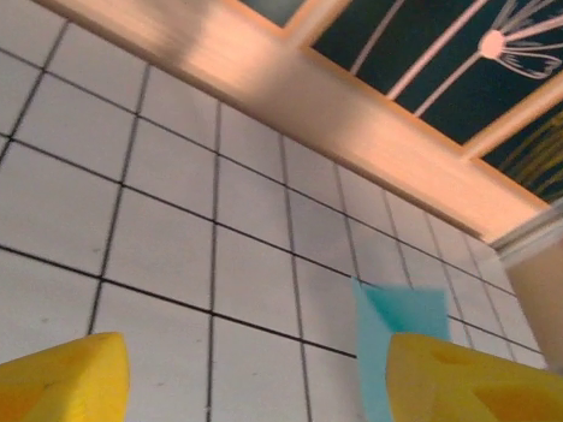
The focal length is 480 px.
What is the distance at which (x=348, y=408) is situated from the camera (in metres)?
0.450

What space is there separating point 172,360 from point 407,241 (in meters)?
0.440

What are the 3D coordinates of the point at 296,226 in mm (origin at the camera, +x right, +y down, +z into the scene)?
(17, 17, 554)

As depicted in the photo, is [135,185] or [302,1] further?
[302,1]

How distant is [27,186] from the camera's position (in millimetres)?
361

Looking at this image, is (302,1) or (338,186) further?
(338,186)

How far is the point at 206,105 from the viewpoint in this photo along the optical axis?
577 millimetres

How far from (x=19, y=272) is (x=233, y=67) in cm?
37.8

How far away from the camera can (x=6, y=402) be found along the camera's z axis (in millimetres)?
71

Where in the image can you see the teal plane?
[396, 313]

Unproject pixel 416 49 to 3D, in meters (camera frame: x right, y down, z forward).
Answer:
(0.174, -0.207, 0.611)

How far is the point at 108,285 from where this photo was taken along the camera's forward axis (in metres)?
0.361

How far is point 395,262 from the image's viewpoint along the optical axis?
64.8 cm

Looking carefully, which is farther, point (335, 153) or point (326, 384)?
point (335, 153)

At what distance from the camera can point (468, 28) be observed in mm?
595

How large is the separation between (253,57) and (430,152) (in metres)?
0.325

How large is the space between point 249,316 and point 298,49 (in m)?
0.340

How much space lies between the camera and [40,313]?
0.316 metres
